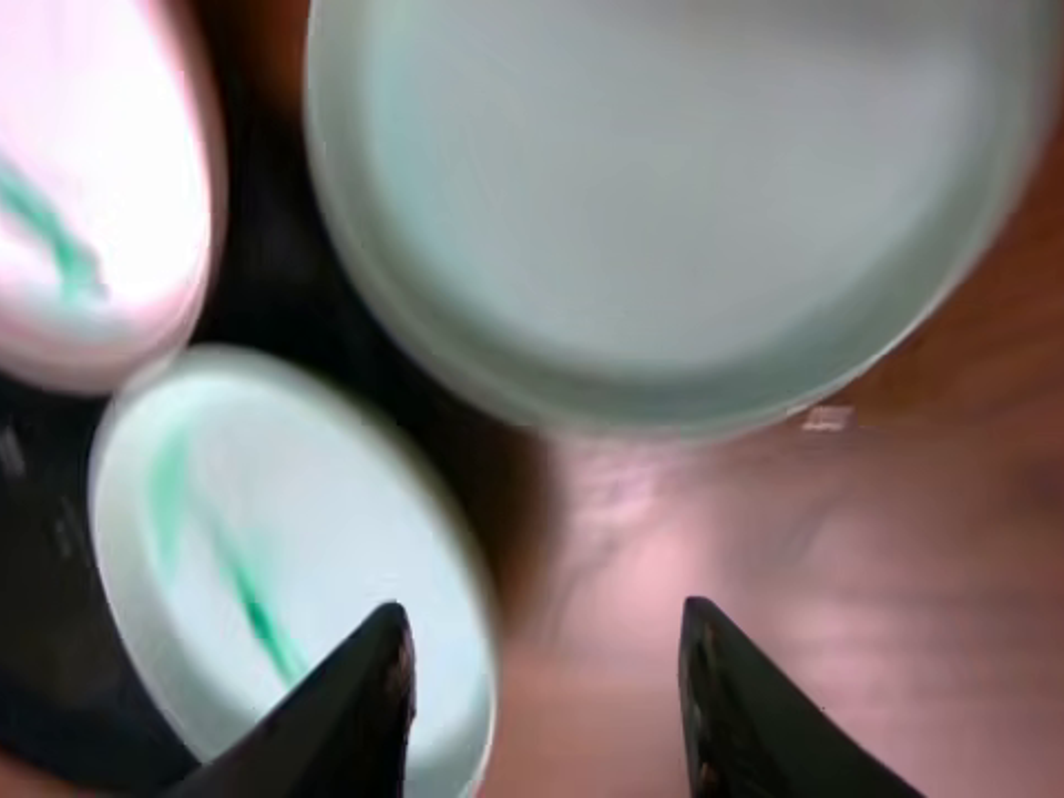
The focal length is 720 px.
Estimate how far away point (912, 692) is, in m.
0.239
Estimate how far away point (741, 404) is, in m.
0.215
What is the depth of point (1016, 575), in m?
0.216
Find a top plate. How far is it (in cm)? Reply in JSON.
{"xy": [668, 196], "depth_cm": 19.9}
